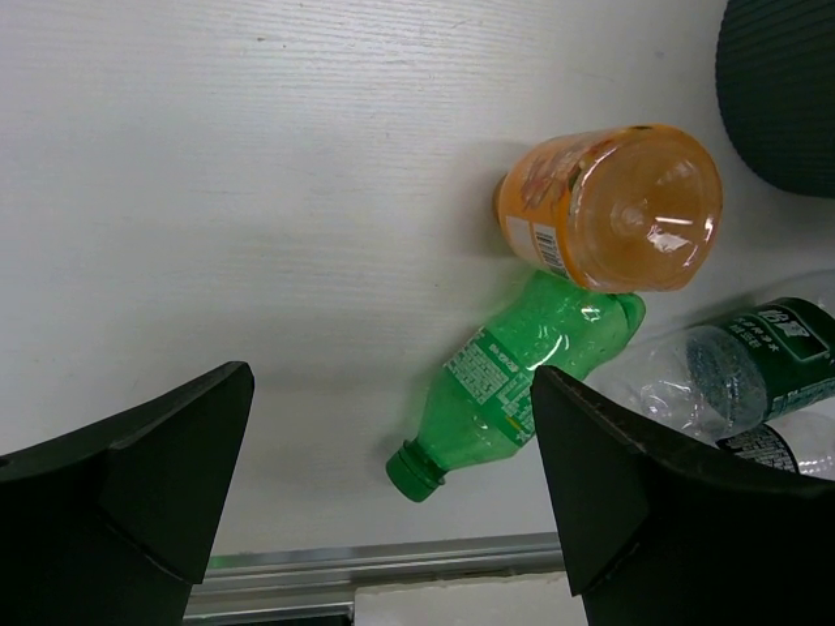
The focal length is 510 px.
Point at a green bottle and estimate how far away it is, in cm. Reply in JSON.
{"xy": [561, 325], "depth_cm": 25.4}
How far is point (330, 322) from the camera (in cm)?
28.7
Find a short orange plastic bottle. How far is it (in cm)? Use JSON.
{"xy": [613, 209], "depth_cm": 17.5}
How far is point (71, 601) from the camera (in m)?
0.075
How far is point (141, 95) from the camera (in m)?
0.244
